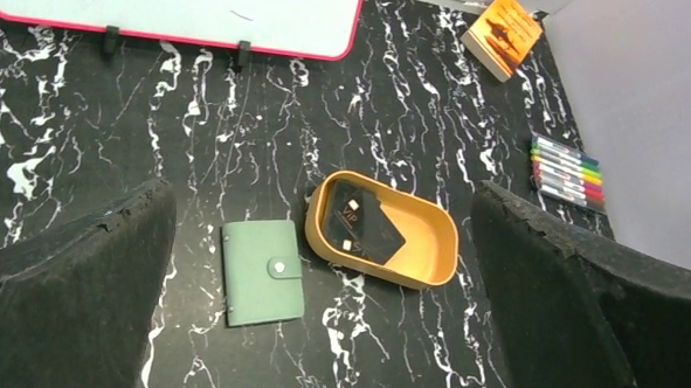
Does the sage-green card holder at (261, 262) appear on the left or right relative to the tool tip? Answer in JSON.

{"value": "left"}

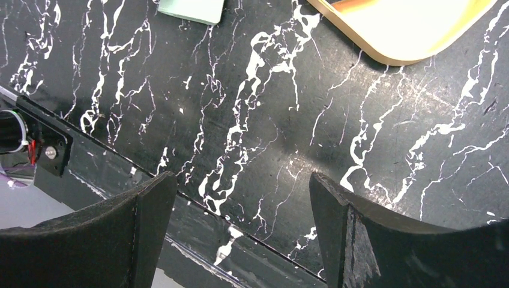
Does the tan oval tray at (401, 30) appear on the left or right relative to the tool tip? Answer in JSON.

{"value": "right"}

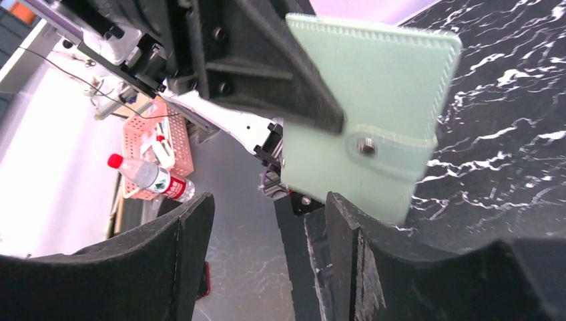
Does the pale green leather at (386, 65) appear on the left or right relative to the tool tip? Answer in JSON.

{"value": "right"}

